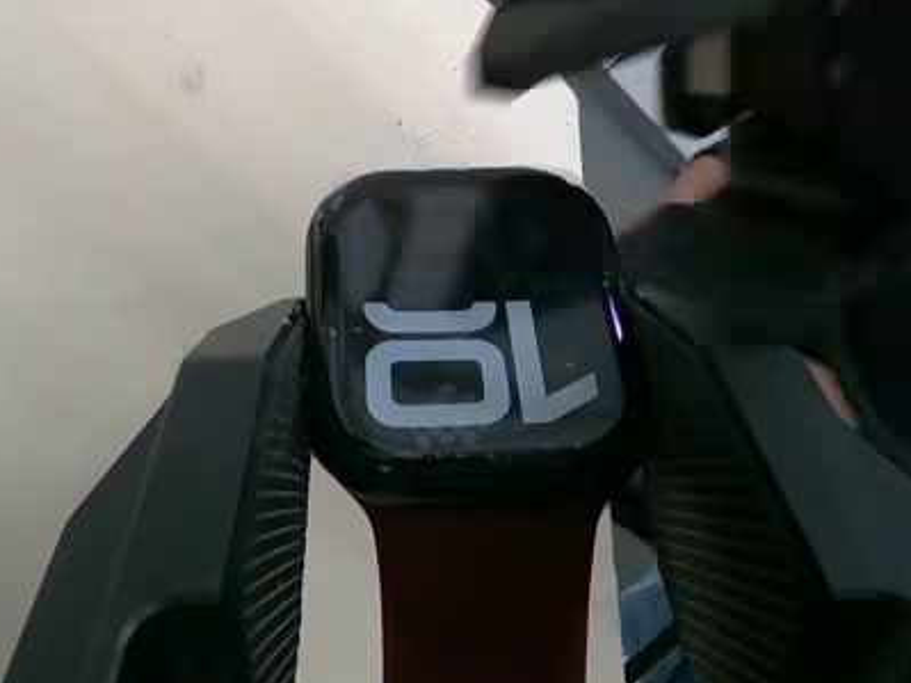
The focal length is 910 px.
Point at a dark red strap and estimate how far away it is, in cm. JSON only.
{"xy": [485, 588], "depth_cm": 8.7}
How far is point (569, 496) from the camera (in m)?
0.087
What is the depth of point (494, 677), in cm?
8.6
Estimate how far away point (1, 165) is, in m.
0.238
